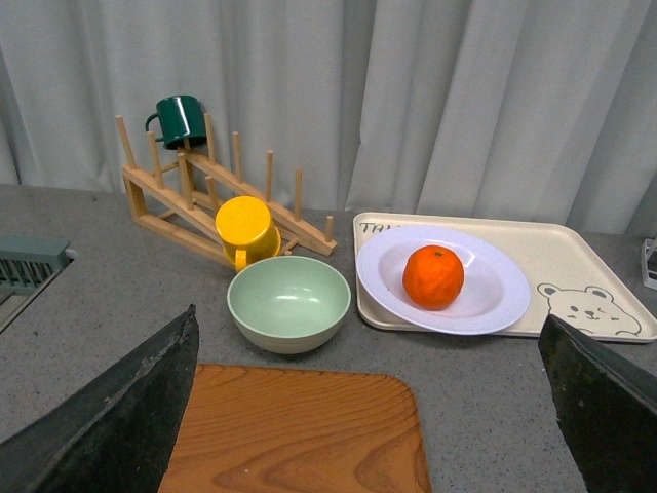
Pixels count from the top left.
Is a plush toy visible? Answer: no
Distance, the spot at pixel (587, 133) to the tray at (574, 269) (mm)? Not visible? Then just say N/A. Answer: 219 millimetres
I'd like to know the distance between the spot at pixel (489, 164) and the spot at pixel (17, 422). Report lengths in mm. Answer: 704 millimetres
Tell me the distance from the viewpoint to the spot at pixel (346, 362). Report lengths in mm. Answer: 450 millimetres
